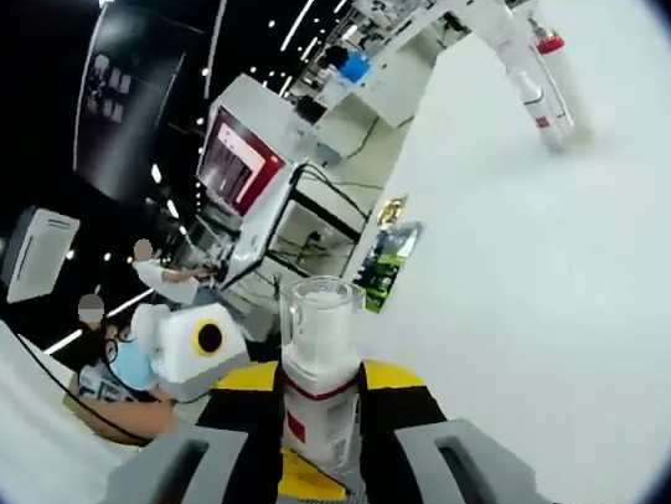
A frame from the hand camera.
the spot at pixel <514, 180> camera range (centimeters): 27.8
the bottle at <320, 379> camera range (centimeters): 8.9
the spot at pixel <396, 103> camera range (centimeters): 253.2
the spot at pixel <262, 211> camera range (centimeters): 61.5
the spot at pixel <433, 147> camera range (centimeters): 49.6
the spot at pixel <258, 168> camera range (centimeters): 61.0
